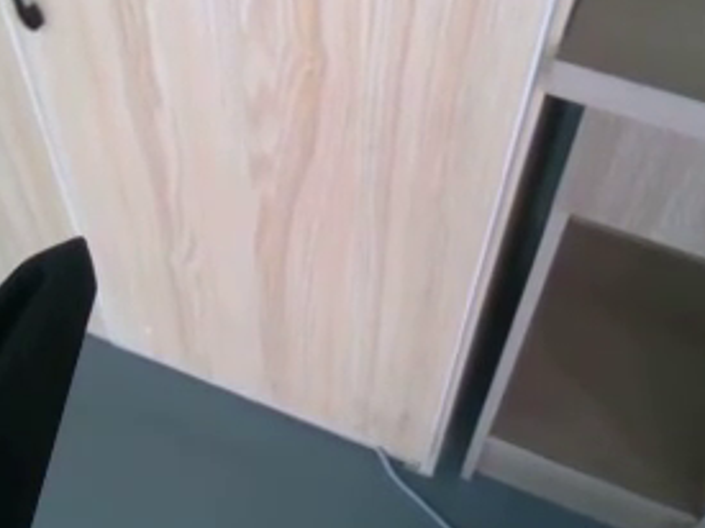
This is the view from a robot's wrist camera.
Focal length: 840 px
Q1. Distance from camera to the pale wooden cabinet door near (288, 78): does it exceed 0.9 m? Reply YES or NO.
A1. NO

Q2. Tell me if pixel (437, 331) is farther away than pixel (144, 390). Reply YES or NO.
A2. NO

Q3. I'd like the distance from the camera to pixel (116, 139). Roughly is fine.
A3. Roughly 0.79 m

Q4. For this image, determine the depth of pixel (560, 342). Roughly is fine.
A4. Roughly 1.10 m

